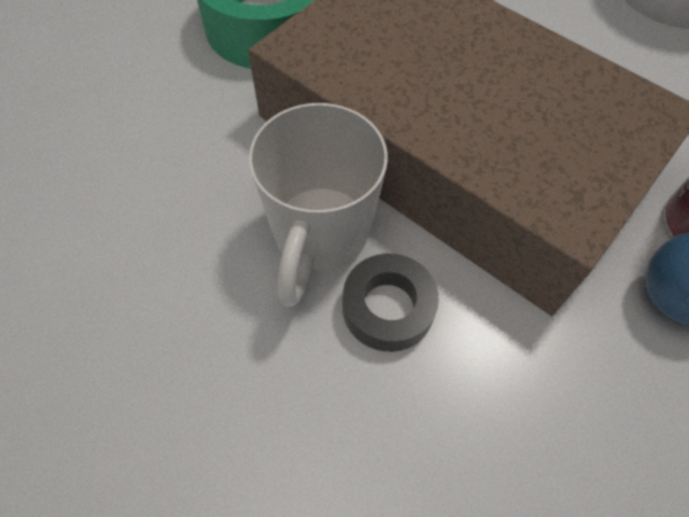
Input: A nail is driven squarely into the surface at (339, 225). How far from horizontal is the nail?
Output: About 4°
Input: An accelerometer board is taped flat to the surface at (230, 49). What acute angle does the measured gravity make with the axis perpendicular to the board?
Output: About 90°
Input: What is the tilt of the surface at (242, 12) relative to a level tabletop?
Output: About 1°
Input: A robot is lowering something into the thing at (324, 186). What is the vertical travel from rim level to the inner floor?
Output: About 3.0 in
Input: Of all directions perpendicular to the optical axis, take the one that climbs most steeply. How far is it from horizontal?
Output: About 29°
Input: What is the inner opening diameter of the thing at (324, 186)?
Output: About 2.9 in
